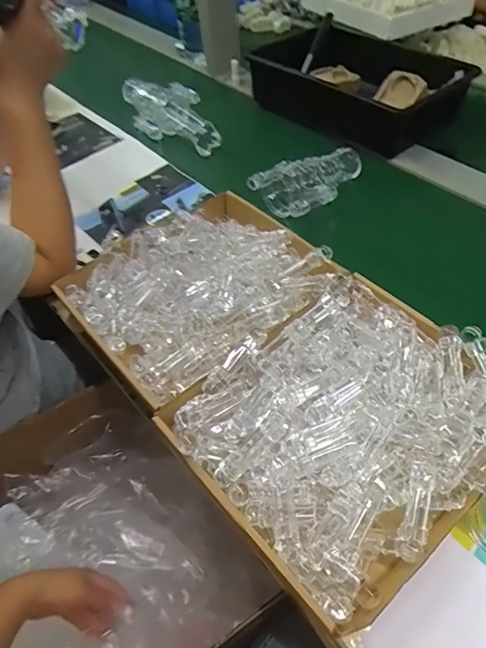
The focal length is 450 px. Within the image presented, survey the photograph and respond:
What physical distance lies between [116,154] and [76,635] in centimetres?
87.4

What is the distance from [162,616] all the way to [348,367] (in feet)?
1.45

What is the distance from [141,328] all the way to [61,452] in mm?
345

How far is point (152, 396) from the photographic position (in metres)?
0.55

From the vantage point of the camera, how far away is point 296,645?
464 mm

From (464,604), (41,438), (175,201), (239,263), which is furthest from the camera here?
(175,201)

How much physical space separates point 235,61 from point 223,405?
0.95 m

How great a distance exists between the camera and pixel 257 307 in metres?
0.58

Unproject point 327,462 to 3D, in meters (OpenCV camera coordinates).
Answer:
(0.083, 0.137, 0.425)

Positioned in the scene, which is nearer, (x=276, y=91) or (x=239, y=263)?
(x=239, y=263)

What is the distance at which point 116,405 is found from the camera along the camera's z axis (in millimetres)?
768

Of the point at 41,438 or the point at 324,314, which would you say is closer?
the point at 324,314

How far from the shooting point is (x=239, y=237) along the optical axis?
0.64 meters

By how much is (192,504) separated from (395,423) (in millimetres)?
405

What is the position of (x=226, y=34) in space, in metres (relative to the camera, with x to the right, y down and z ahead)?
(-0.035, -0.697, 1.179)

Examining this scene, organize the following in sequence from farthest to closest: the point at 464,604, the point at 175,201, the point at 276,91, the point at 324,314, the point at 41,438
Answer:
the point at 276,91, the point at 175,201, the point at 41,438, the point at 324,314, the point at 464,604

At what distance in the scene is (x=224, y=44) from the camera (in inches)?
46.93

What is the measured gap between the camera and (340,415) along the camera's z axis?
17.16 inches

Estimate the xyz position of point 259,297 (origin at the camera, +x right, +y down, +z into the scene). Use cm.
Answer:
(2.3, -3.1, 58.1)

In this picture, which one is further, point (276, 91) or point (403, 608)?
point (276, 91)

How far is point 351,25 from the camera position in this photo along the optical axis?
41.94 inches

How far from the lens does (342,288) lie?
54.3cm

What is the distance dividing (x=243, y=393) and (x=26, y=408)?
43.7 centimetres
